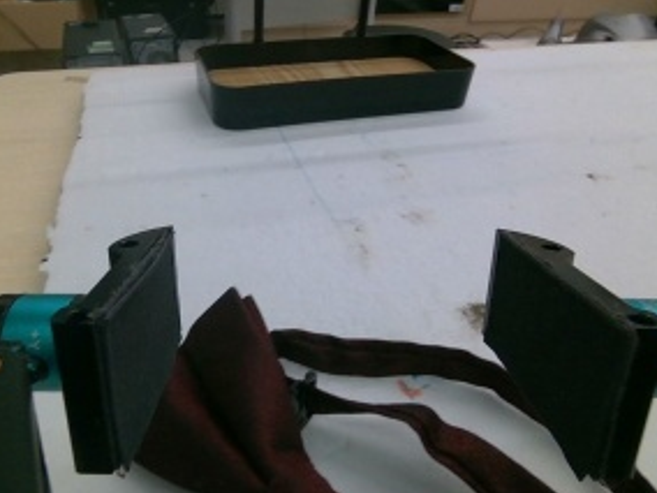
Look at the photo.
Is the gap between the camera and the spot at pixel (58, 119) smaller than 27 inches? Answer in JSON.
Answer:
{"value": true}
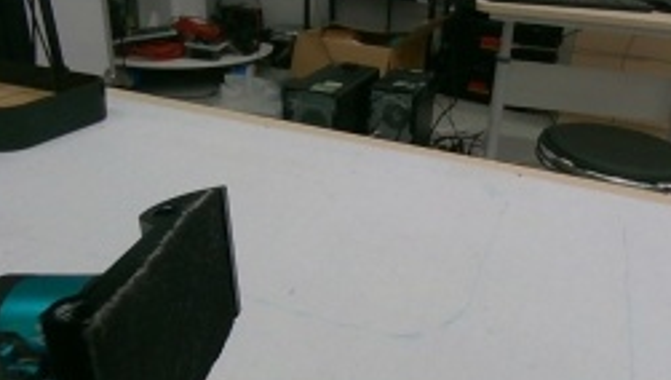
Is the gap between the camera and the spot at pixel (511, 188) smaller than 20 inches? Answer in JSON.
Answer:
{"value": true}
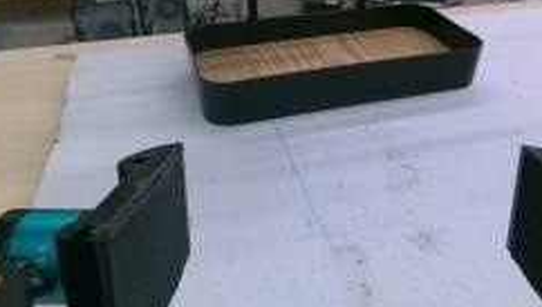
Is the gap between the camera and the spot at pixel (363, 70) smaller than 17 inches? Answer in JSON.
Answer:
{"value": true}
